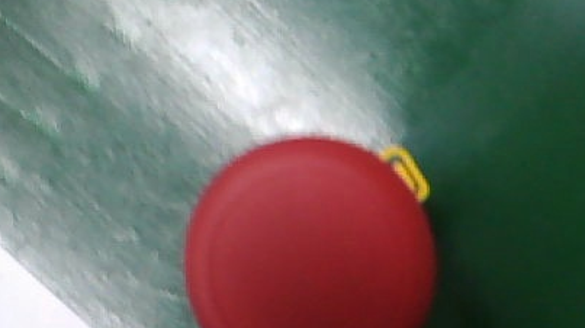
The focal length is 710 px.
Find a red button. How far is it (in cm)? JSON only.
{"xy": [309, 244], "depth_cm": 12.3}
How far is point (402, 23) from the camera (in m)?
0.175
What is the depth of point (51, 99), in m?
0.178
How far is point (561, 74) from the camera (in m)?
0.174
